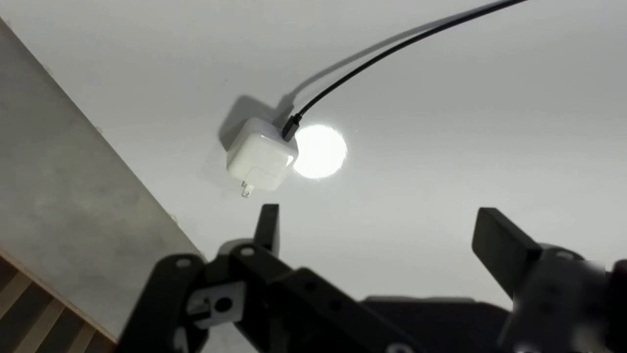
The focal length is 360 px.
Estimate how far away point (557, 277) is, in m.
0.10
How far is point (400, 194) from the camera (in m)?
0.35
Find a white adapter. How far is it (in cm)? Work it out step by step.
Position in the image: (262, 156)
Edge pixels: (232, 144), (285, 177)
Span in pixels = sqrt((285 - 232)**2 + (177 - 144)**2) = 62 px
Real span ~ 4.9 cm
Depth = focal length * real span / span in pixels = 360 * 4.9 / 62 = 28.5 cm
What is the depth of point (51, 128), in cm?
27.5
